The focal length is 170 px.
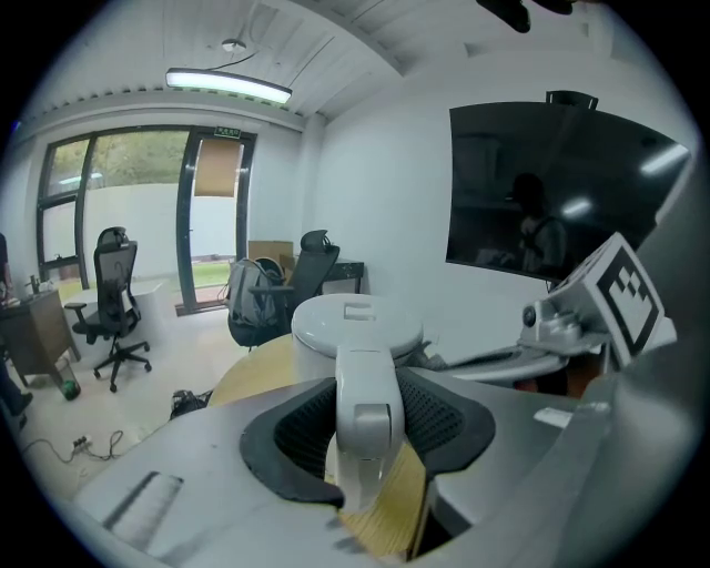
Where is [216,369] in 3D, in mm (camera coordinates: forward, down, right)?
(1057, 702, -1167)

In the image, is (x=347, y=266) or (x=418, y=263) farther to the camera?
(x=347, y=266)

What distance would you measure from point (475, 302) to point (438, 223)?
1.843 ft

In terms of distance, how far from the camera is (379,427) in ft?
0.236

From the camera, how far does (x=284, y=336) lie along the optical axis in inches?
20.04

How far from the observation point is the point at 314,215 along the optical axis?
6.685 ft

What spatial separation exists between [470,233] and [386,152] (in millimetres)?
1166

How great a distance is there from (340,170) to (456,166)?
147.9 centimetres

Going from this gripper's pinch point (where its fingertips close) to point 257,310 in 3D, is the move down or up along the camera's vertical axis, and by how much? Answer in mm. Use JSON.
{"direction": "down", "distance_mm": 85}

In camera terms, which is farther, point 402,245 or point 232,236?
point 232,236

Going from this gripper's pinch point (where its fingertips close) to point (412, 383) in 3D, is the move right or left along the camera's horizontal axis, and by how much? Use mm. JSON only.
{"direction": "right", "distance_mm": 22}

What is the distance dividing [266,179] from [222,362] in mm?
2170

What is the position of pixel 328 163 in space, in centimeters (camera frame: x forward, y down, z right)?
(173.9, -146.6, -34.8)

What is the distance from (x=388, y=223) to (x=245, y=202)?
1.948 metres

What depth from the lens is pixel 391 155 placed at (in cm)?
118.2

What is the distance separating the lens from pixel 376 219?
1.376 meters

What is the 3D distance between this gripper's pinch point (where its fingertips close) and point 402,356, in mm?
24

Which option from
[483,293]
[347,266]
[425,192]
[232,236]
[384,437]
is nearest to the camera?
[384,437]

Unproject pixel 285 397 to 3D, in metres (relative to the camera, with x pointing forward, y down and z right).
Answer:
(0.071, 0.056, -0.036)

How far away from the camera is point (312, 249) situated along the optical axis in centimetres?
119.3

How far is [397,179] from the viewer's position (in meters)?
1.180

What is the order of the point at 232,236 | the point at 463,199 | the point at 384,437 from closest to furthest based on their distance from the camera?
the point at 384,437 < the point at 463,199 < the point at 232,236

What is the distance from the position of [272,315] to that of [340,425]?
0.937 metres

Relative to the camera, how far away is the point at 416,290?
119.9cm

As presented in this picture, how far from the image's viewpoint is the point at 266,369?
356 mm

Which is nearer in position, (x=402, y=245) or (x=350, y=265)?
(x=402, y=245)

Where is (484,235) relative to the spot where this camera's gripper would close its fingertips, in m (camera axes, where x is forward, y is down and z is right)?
(0.403, -0.235, 0.452)
